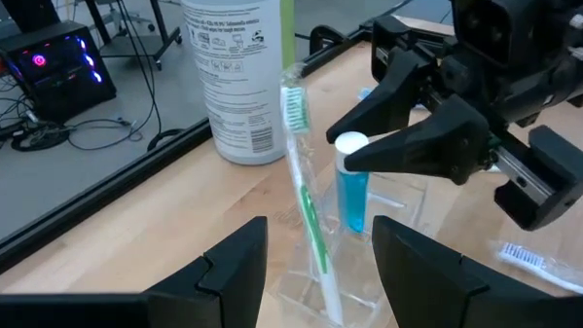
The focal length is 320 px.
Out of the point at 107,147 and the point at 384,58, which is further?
the point at 107,147

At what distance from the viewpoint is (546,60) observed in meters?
0.185

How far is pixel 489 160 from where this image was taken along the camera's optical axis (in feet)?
0.618

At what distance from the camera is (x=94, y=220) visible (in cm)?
33.1

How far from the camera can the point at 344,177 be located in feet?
0.690

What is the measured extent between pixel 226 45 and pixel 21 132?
2267 millimetres

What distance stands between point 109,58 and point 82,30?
77.2 centimetres

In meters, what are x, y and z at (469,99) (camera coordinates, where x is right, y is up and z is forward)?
(0.111, 0.040, 0.198)

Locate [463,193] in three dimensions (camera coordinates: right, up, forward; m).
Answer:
(0.186, -0.032, 0.340)

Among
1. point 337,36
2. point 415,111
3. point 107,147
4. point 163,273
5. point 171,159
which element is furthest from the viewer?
point 107,147

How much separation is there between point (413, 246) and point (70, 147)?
2177 mm

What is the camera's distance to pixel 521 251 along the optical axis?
0.274 meters

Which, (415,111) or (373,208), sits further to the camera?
(415,111)

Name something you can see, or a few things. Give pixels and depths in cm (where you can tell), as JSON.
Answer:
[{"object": "clear plastic cup", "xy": [343, 286]}, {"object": "small blue white-capped tube", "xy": [352, 186], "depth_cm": 21.3}]

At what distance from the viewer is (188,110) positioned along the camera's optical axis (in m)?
2.047

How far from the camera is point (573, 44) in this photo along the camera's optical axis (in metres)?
0.181

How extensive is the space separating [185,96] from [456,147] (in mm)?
2215

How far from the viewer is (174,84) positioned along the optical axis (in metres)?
2.334
